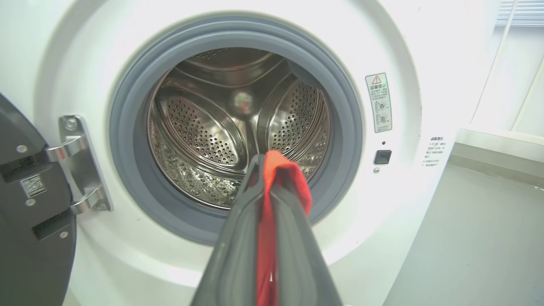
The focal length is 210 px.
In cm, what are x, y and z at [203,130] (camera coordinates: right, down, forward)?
(-22.9, -5.4, 70.0)

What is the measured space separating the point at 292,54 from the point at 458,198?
47.81 inches

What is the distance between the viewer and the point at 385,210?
0.336 m

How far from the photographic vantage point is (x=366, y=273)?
15.59 inches

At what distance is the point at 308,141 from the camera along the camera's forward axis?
28.98 inches

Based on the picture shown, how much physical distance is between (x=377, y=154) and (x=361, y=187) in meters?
0.060

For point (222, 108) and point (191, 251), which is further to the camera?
point (222, 108)

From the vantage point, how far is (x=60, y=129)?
0.811 ft

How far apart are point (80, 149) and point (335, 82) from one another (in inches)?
12.97

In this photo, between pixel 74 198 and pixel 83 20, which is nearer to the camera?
pixel 83 20

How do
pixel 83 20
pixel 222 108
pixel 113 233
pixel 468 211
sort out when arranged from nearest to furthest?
pixel 83 20 < pixel 113 233 < pixel 222 108 < pixel 468 211

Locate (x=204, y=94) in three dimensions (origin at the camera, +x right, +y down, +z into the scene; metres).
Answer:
(-0.214, -0.165, 0.662)

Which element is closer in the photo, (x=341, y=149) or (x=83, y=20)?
(x=83, y=20)

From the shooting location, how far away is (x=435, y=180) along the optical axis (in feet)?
1.041

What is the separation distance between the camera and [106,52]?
22.5cm

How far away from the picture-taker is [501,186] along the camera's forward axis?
3.514 ft

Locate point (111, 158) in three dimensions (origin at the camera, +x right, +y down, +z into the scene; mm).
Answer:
(-215, 16, 275)

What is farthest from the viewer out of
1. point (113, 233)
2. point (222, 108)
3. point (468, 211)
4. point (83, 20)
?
point (468, 211)

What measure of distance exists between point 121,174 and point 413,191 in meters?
0.428

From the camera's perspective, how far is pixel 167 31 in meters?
0.224

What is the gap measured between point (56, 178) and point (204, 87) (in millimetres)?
480

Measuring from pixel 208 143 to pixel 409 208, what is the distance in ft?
1.959

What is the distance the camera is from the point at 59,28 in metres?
0.197
